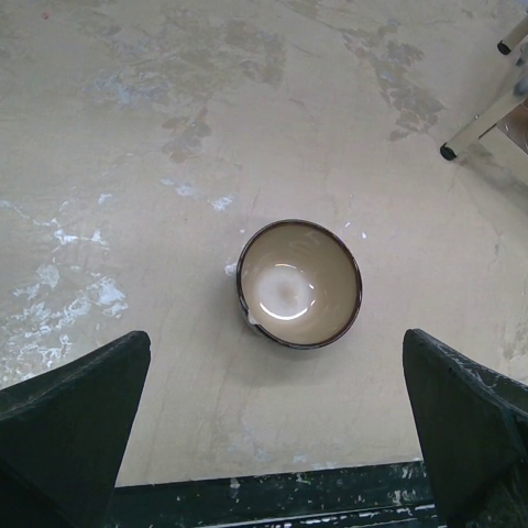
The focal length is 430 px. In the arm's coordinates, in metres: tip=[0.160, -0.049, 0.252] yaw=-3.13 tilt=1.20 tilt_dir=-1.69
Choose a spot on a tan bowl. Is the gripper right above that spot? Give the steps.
Tan bowl: pixel (299, 281)
Where the gripper would land: (192, 389)
Gap right in the picture: about 0.090 m
Gap up in the picture: about 0.102 m
Picture right, in the arm's axes = (cos(yaw), sin(yaw)) = (cos(-3.13), sin(-3.13)) = (-1.000, -0.012)
Picture up, in the arm's axes = (-sin(yaw), cos(yaw)) = (0.012, -1.000)
Move = gap right * picture right + gap up * picture up = 0.090 * (-1.000, -0.012) + 0.102 * (0.012, -1.000) = (-0.089, -0.103) m
New position = tip + move = (0.160, -0.049) + (-0.089, -0.103) = (0.071, -0.152) m
Distance to move = sqrt((-0.089)^2 + (-0.103)^2) = 0.136 m
Lined up (within 0.02 m)? 0.136 >= 0.02, so no
